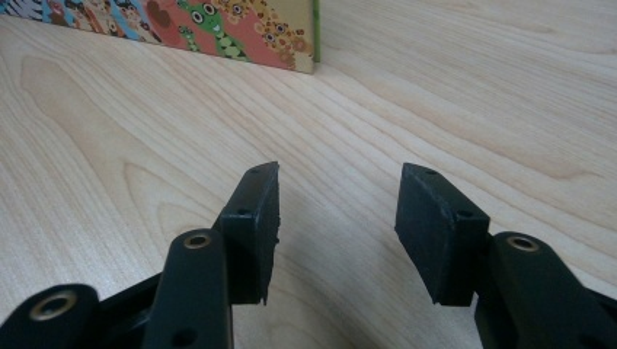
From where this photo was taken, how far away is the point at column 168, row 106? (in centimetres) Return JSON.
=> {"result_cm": 16.6}
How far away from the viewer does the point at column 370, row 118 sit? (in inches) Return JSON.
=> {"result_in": 6.1}
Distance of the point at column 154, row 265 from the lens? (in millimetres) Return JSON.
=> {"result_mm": 117}
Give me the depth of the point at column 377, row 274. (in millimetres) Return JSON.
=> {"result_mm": 111}
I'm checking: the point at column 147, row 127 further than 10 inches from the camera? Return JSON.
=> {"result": false}
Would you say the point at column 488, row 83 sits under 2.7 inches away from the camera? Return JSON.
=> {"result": false}
